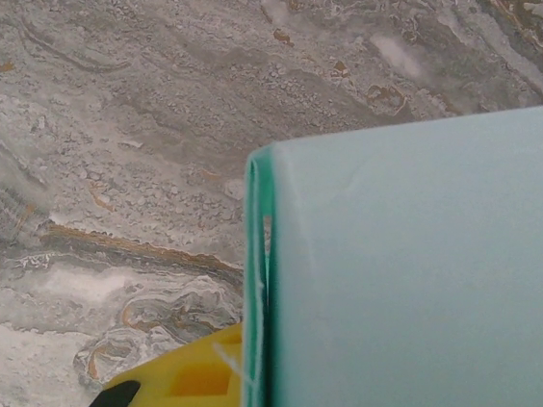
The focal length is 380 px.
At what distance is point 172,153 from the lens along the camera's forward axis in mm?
181

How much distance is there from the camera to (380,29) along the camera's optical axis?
0.205 meters

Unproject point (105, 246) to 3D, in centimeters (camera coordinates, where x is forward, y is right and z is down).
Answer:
(17.4, -7.7, 2.0)

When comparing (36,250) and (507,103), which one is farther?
(507,103)

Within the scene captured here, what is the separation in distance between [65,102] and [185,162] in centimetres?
6.1

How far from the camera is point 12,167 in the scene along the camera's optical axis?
168 millimetres

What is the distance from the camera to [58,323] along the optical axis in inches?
6.63

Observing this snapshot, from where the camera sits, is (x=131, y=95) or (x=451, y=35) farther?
(x=451, y=35)

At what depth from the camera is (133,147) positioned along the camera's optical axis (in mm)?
178

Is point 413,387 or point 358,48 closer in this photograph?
point 413,387

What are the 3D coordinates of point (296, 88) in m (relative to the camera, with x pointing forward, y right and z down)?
(0.194, 0.013, -0.060)

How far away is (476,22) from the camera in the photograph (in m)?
0.216

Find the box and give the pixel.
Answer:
(417, 287)

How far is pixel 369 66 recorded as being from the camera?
0.663 ft

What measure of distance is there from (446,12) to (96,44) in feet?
0.619

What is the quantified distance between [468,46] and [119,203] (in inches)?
8.16

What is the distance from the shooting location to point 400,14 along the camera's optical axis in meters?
0.207

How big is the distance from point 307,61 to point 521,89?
0.129 metres
